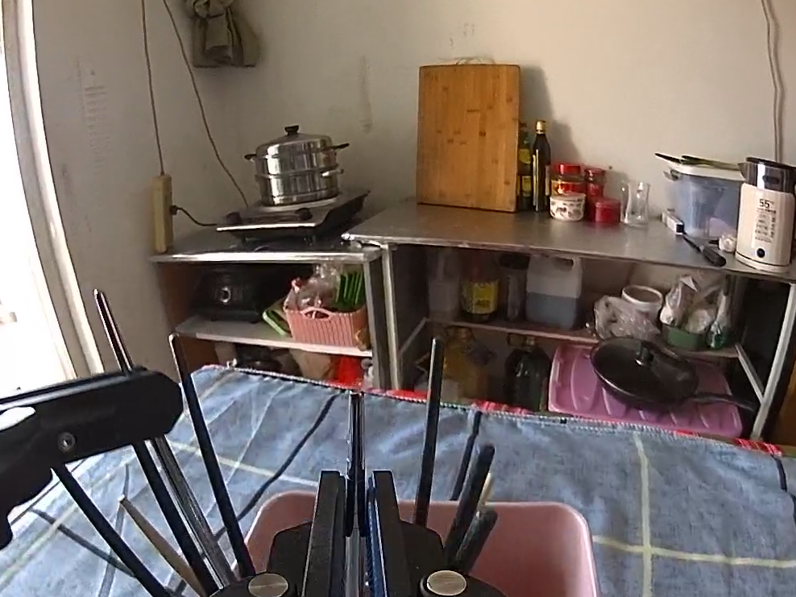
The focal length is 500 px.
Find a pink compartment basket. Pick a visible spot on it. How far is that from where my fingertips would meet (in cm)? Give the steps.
Where the fingertips would meet: at (354, 499), depth ≈ 12.9 cm
Pink compartment basket: at (310, 325), depth ≈ 128.5 cm
Forward = object depth - fingertip depth = 128.5 - 12.9 = 115.6 cm
Right of the fingertips ≈ -10.4 cm
Down from the fingertips ≈ -13.3 cm
Distance = √(forward² + right² + down²) = √(115.6² + (-10.4)² + (-13.3)²) = 116.8 cm
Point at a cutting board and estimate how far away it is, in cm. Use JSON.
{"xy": [466, 136], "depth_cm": 128.3}
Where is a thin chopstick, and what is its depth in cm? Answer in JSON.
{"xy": [225, 499], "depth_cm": 18.8}
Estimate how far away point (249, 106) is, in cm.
153.8
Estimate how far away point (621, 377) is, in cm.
106.2
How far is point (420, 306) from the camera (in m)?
1.43
